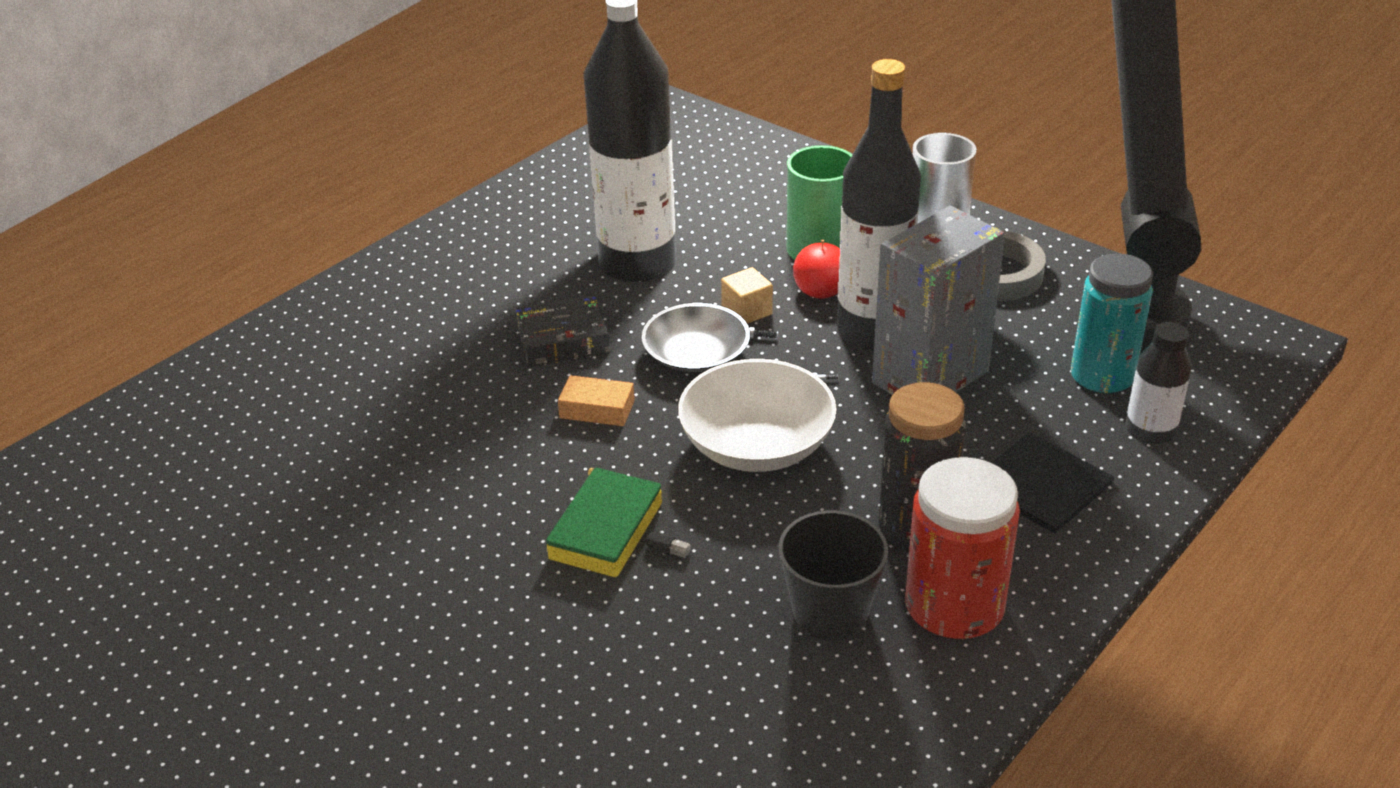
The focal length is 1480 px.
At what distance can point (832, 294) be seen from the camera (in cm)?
158.7

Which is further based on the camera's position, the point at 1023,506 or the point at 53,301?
the point at 53,301

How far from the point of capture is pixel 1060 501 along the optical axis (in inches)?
52.55

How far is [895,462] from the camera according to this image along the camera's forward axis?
1.246 m

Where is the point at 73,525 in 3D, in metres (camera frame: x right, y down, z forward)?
(-0.575, 0.121, 1.355)

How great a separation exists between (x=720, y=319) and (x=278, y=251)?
1856 millimetres

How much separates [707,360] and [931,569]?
42.1 centimetres

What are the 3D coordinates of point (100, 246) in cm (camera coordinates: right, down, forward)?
(-129.2, -31.8, 318.2)

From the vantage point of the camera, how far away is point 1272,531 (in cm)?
241.2

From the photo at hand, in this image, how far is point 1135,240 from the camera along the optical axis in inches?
56.84

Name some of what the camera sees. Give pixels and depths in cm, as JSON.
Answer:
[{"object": "mug", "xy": [814, 197], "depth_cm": 160.0}, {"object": "jar", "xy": [1112, 323], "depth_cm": 140.6}]

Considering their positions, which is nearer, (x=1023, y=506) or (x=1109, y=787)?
(x=1023, y=506)

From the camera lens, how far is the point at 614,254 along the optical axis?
5.329ft

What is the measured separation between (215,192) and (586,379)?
2168mm

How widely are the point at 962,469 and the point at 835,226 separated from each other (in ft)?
1.672

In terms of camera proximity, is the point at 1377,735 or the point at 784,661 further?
the point at 1377,735

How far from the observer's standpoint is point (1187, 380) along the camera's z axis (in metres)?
1.367

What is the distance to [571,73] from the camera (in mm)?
3763
